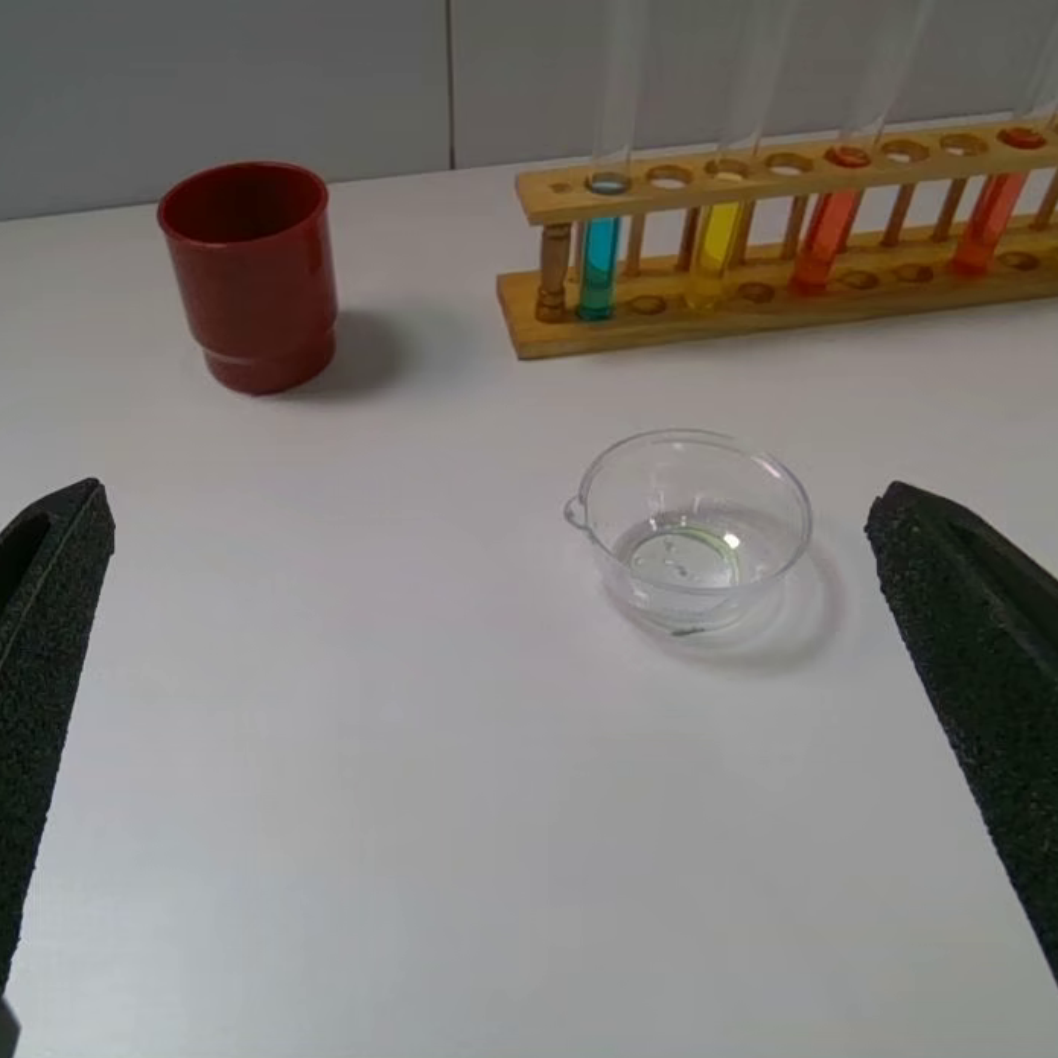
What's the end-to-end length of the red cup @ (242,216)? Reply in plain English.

The longest measurement of the red cup @ (242,216) is around 11.7 centimeters.

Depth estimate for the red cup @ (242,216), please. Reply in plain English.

The depth of the red cup @ (242,216) is 50.8 centimeters.

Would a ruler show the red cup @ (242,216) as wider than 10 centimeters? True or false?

false

